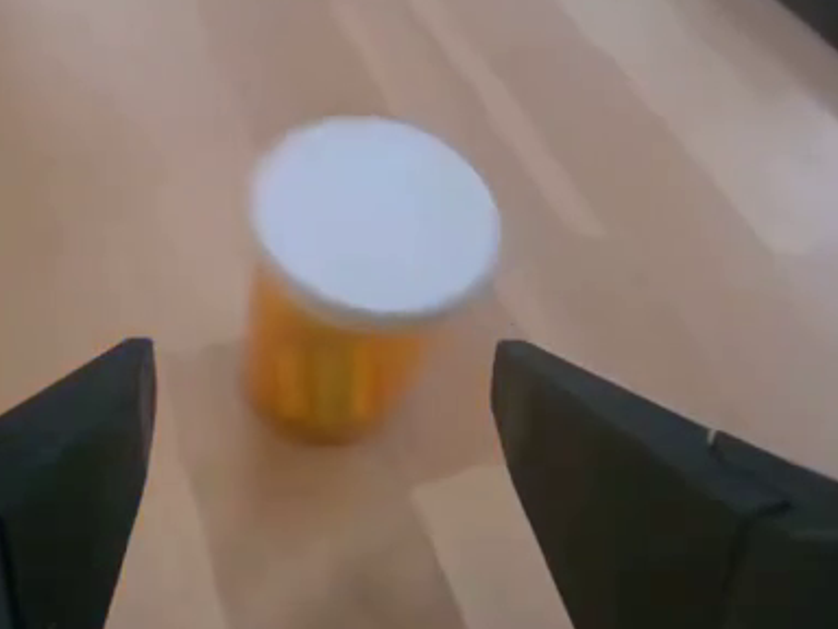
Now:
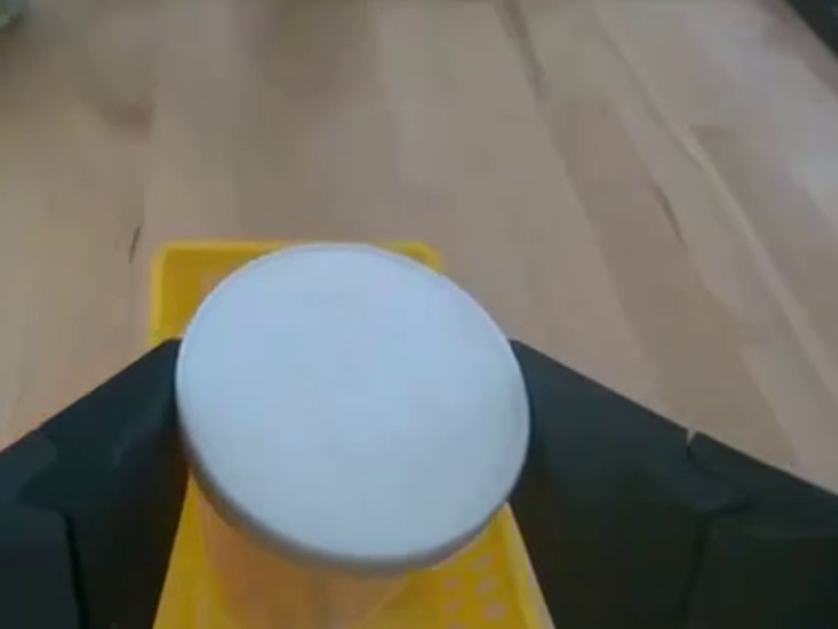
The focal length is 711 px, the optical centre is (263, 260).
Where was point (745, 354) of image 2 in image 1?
[332, 3]
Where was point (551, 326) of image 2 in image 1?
[84, 7]
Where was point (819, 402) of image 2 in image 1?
[415, 36]
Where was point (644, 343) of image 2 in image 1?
[206, 8]
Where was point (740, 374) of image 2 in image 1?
[323, 22]
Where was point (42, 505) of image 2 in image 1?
on the gripper
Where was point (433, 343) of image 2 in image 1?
moved
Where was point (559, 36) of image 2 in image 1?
out of view
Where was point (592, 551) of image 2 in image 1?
on the gripper
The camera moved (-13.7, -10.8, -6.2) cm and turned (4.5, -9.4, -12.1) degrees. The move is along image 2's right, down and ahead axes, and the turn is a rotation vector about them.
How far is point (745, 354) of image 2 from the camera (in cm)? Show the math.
Same point in image 1: (332, 3)
Lens distortion: small
With the camera's turn undone = (332, 3) rotated by (-4.5, 9.4, 12.1) degrees = (497, 89)
Parallax in y = 89 - 354 = -265 px
Pixels from centre = 89 - 260 = -171 px
Depth = (focal length * move down - pixels from centre * move ahead) / parallax = (711 * (-10.8) - (-171) * (-6.2)) / (-265) = (-7678.8 - 1060.2) / (-265) = -8739 / (-265) = 33.0 cm
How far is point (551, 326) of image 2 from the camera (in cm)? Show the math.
Same point in image 1: (84, 7)
Lens distortion: small
With the camera's turn undone = (84, 7) rotated by (-4.5, 9.4, 12.1) degrees = (254, 54)
Parallax in x = 254 - 551 = -297 px
Pixels from centre = 254 - 263 = -9 px
Depth = (focal length * move right - pixels from centre * move ahead) / parallax = (711 * (-13.7) - (-9) * (-6.2)) / (-297) = (-9740.7 - 55.8) / (-297) = -9796.5 / (-297) = 33.0 cm
